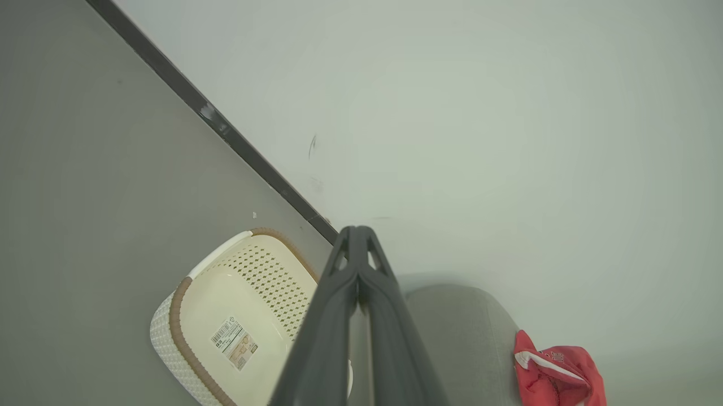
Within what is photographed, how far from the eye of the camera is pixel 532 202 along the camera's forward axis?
60.5 centimetres

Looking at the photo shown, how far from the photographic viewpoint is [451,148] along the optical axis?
56.6 centimetres

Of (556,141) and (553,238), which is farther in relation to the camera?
(553,238)

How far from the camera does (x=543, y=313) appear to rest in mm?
824

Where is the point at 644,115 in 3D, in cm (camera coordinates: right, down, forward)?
(48.1, -14.1, 45.2)

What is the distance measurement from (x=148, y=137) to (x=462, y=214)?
0.671m

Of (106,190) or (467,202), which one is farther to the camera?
(467,202)

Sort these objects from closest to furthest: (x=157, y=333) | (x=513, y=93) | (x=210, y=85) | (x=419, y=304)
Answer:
(x=157, y=333), (x=513, y=93), (x=210, y=85), (x=419, y=304)

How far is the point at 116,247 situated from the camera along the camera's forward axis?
1.306 feet

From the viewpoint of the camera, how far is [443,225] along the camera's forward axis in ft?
2.269

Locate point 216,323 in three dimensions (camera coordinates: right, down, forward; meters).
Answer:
(-0.243, 0.211, 0.461)

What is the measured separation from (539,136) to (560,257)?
35.2 cm

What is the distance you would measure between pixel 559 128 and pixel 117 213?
0.755 meters

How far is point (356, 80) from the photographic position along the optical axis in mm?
520

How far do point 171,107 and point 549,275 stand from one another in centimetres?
98.4

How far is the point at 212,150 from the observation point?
60.9cm

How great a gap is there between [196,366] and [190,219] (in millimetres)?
291

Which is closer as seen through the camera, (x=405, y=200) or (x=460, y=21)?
(x=460, y=21)

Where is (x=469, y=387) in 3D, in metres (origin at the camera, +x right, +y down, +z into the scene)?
(0.211, 0.377, 0.542)

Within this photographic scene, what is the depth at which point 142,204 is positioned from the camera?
450 millimetres

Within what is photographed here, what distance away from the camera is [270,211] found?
26.40 inches

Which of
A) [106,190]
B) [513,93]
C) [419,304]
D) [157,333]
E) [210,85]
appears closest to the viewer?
[157,333]

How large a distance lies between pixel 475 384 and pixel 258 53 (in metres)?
0.768
